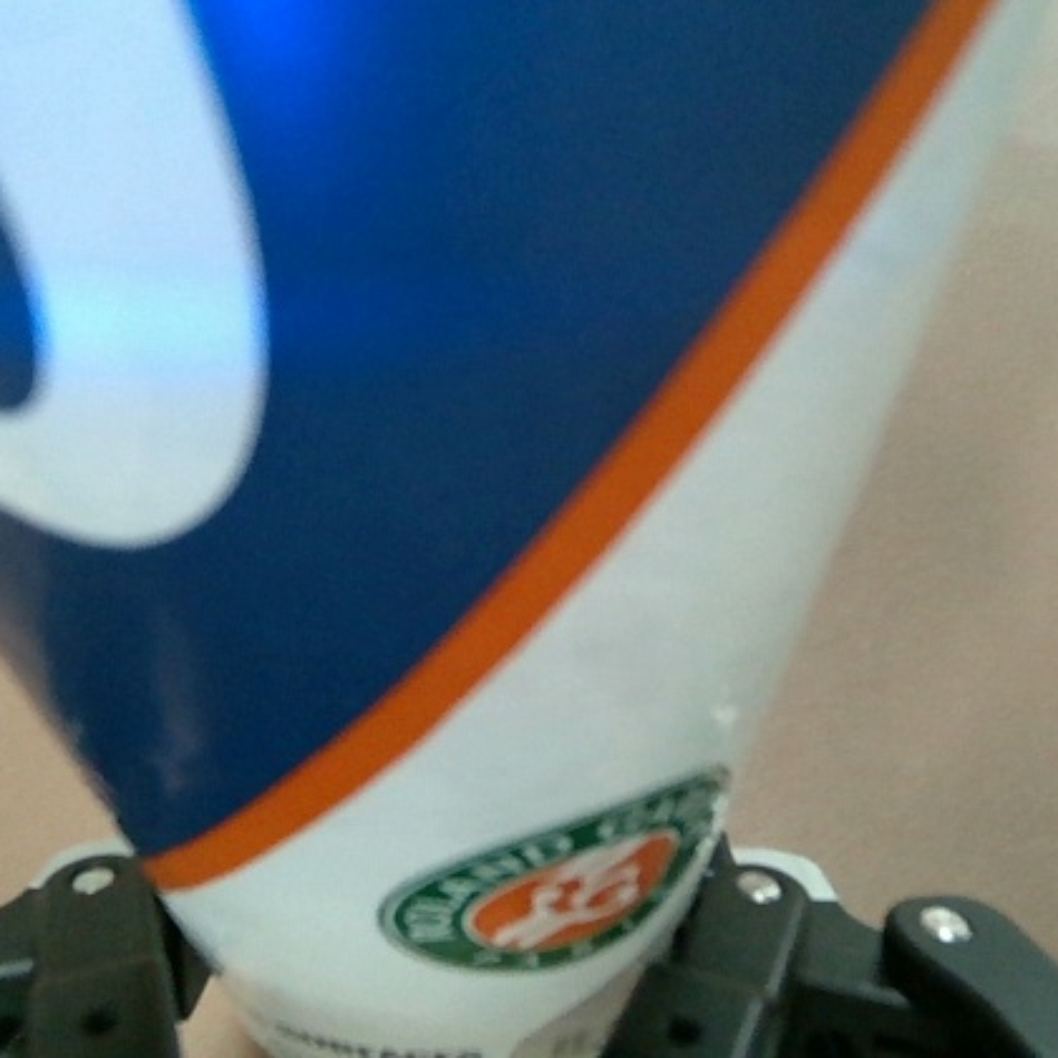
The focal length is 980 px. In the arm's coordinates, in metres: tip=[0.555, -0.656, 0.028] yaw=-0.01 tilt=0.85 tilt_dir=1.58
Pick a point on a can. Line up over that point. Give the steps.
Can: pixel (457, 230)
Spot straight below the gripper: (464, 890)
Error right in the image ≈ 0.011 m
Error up in the image ≈ -0.022 m (measured in the arm's xy plane; from this camera angle, the point appears above the landing spot)
Image right, in the arm's axes = (cos(yaw), sin(yaw)) = (cos(-0.01), sin(-0.01)) = (1.000, -0.010)
Image up, in the arm's axes = (-sin(yaw), cos(yaw)) = (0.010, 1.000)
Move = error right · image right + error up · image up = 0.011 · (1.000, -0.010) + (-0.022) · (0.010, 1.000) = (0.011, -0.022) m
New position = tip + move = (0.555, -0.656) + (0.011, -0.022) = (0.566, -0.678) m
Distance to move = √(0.011² + (-0.022)²) = 0.025 m
Lined up to begin with (within 0.02 m)? 0.025 ≥ 0.02, so no
